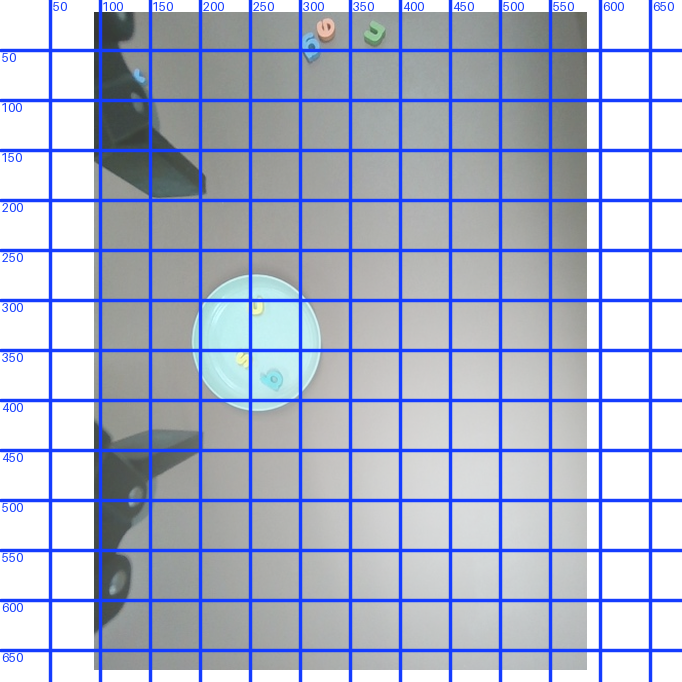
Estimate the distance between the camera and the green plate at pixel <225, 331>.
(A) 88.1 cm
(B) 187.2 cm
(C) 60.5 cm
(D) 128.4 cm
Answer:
(C) 60.5 cm
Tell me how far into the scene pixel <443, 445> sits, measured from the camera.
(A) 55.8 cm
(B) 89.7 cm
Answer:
(A) 55.8 cm
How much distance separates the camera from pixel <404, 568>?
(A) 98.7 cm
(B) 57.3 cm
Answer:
(B) 57.3 cm
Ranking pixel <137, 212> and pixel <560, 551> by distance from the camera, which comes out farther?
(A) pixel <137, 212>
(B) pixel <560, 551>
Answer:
(A) pixel <137, 212>
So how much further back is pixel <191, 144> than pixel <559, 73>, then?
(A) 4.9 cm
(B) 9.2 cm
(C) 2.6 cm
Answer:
(B) 9.2 cm
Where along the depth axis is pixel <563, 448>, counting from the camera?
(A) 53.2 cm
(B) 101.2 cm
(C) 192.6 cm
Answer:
(A) 53.2 cm
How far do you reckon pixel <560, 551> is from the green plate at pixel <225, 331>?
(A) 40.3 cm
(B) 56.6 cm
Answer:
(B) 56.6 cm
